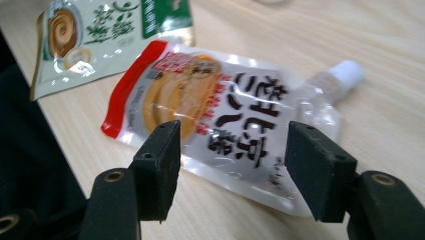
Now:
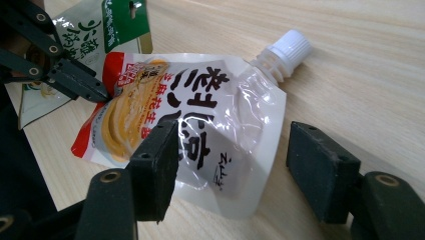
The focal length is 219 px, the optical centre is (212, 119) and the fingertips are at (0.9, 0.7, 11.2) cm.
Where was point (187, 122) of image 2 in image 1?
[249, 126]
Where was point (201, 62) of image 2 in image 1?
[256, 68]
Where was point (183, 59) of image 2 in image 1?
[234, 61]
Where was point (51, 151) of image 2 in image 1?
[74, 128]
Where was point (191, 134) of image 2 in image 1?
[253, 137]
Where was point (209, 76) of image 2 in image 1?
[270, 85]
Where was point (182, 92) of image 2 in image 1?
[244, 96]
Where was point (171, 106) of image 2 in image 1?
[232, 108]
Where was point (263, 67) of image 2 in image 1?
[322, 88]
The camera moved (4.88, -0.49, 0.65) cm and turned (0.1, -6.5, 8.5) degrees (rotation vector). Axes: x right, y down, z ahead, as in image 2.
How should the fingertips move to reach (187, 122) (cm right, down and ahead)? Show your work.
Match in image 1: (249, 126)
Lens distortion: small
With the camera's turn undone = (249, 126) rotated by (-0.1, 6.5, -8.5) degrees = (276, 119)
Parallax in x = 276 − 187 = 89 px
Pixels from centre = 276 − 212 = 64 px
Depth = (focal length × move right − pixels from centre × move ahead) / parallax = (219 × 4.88 − 64 × 0.65) / 89 = (1068.72 − 41.6) / 89 = 1027.12 / 89 = 11.5 cm
Right of the camera = (x − centre x) × depth / focal length = (187 − 212) × 11.5 / 219 = -1.3 cm
Down from the camera = (y − centre y) × depth / focal length = (122 − 119) × 11.5 / 219 = 0.2 cm
Offset = (right, down, depth) − fingertips = (-1.3, 0.2, 11.5) − (0.9, 0.7, 11.2) = (-2.2, -0.5, 0.3) cm
Between the fingers? maybe
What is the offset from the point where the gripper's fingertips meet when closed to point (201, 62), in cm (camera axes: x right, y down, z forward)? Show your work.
Match in image 1: (256, 68)
Lens distortion: small
With the camera's turn undone = (256, 68) rotated by (-0.1, 6.5, -8.5) degrees = (274, 59)
Parallax in x = 274 − 201 = 73 px
Pixels from centre = 274 − 212 = 62 px
Depth = (focal length × move right − pixels from centre × move ahead) / parallax = (219 × 4.88 − 62 × 0.65) / 73 = (1068.72 − 40.3) / 73 = 1028.42 / 73 = 14.1 cm
Right of the camera = (x − centre x) × depth / focal length = (201 − 212) × 14.1 / 219 = -0.7 cm
Down from the camera = (y − centre y) × depth / focal length = (62 − 119) × 14.1 / 219 = -3.7 cm
Offset = (right, down, depth) − fingertips = (-0.7, -3.7, 14.1) − (0.9, 0.7, 11.2) = (-1.6, -4.4, 2.9) cm
Between the fingers? no
